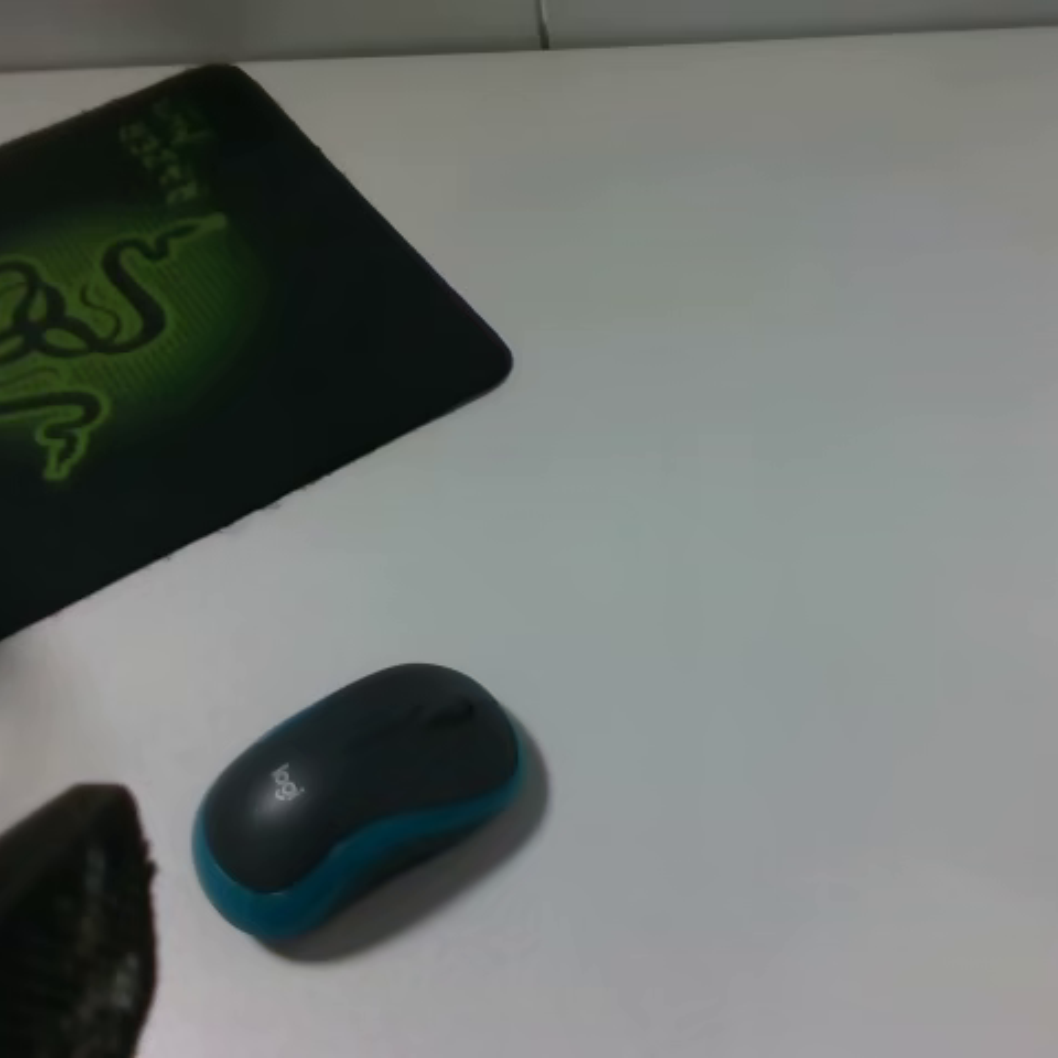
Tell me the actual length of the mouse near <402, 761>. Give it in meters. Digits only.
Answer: 0.097
